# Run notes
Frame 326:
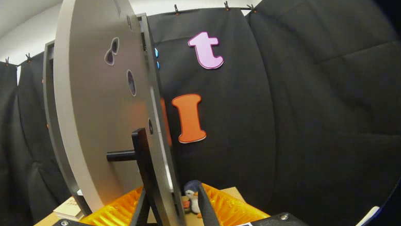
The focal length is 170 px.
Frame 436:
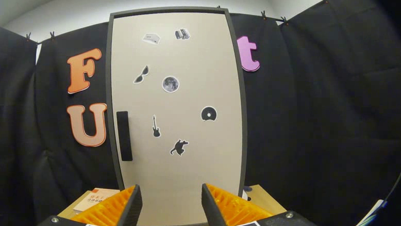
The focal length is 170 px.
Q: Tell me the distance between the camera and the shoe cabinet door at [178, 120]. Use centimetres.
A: Looks like 44.1 cm.
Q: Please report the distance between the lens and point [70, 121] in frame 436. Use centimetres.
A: Point [70, 121] in frame 436 sits about 81.8 cm away.
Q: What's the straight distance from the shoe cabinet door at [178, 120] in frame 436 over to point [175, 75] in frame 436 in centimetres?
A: Close to 13.9 cm.
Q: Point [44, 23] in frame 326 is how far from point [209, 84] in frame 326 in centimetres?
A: Around 165.6 cm.
